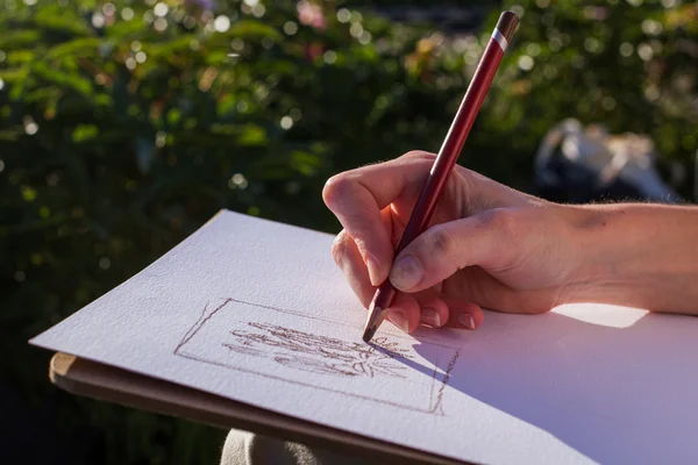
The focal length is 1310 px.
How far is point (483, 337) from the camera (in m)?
0.608
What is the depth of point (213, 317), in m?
0.577
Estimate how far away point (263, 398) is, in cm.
50.8
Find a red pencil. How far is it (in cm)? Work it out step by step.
Position in the image: (447, 158)
Endpoints: (365, 340), (512, 14)
Apparent span = sqrt((512 - 365)^2 + (340 - 14)^2) = 358 px
True span: about 16.5 cm
Depth = focal length * true span / apparent span = 1310 * 16.5 / 358 = 60.4 cm
